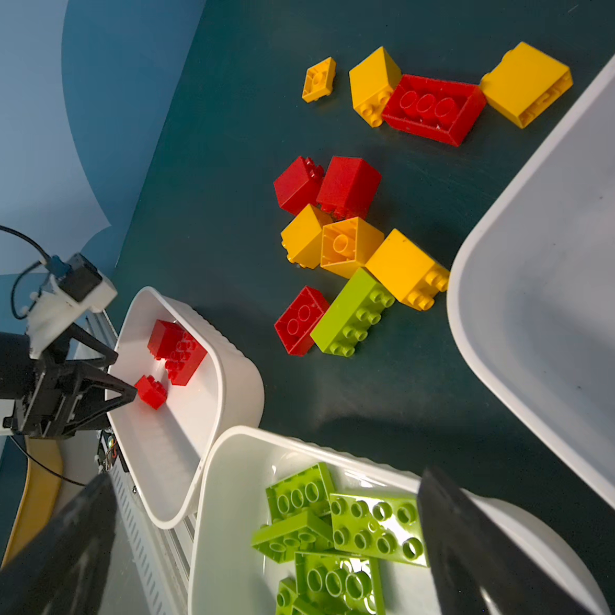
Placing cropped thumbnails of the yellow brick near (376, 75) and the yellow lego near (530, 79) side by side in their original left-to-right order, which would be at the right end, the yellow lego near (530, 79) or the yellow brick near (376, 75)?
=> the yellow lego
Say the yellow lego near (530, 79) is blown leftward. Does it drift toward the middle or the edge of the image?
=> the middle
